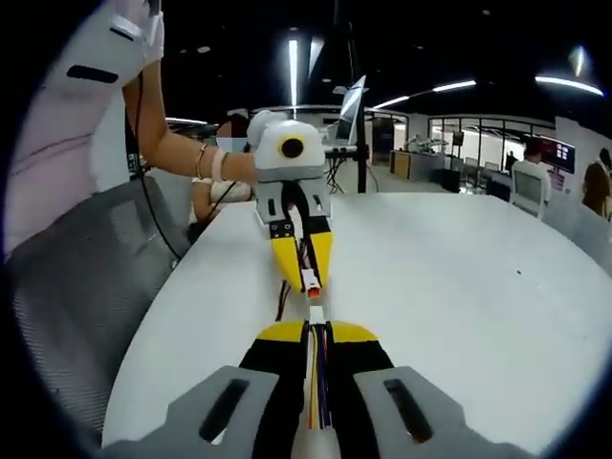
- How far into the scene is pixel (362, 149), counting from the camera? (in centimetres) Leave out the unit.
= 66.7
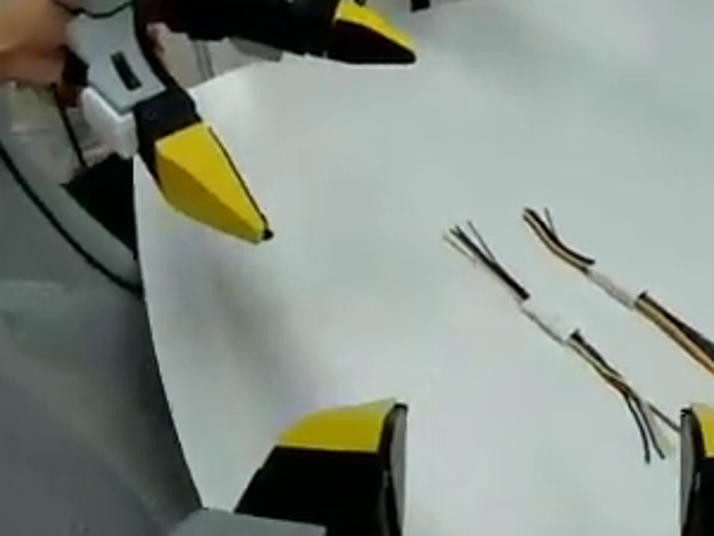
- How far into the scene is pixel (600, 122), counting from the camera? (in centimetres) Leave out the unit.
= 35.8
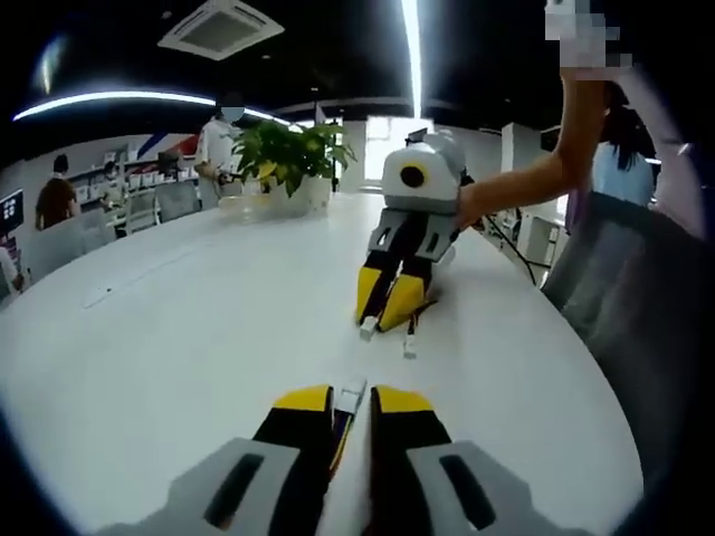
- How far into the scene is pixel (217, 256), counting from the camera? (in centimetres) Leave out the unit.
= 33.6
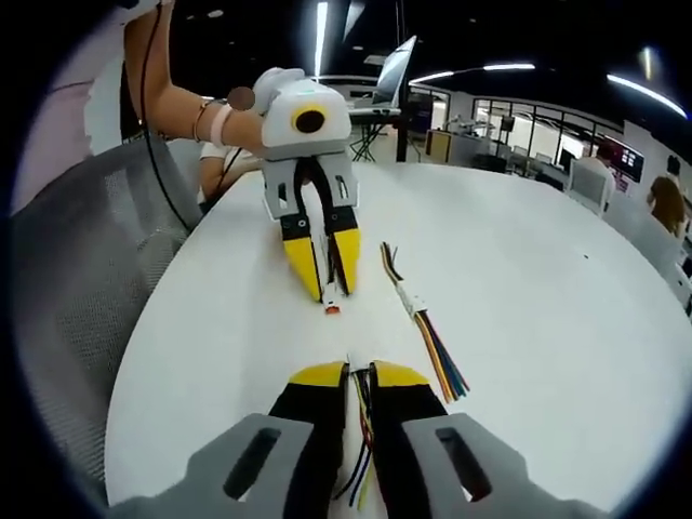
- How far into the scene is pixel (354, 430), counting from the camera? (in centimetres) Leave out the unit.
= 9.3
